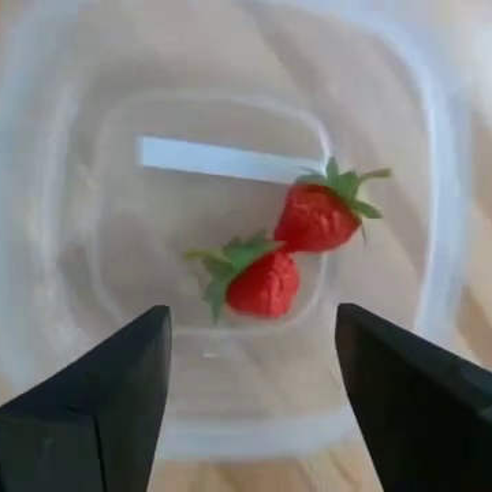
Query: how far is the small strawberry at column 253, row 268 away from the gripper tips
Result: It measures 7.4 centimetres.
